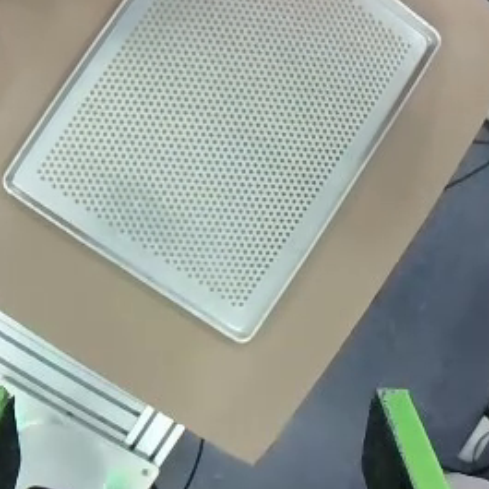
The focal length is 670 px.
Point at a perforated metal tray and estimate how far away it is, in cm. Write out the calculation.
Pixel: (226, 104)
Edge pixels: (105, 27), (349, 189)
Span in the image = √((349 - 105)² + (189 - 27)²) = 293 px
True span ≈ 30.8 cm
Distance = focal length × true span / span in the image = 670 × 30.8 / 293 = 70.4 cm
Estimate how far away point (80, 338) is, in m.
0.685
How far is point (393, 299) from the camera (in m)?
1.678
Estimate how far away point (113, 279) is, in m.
0.685
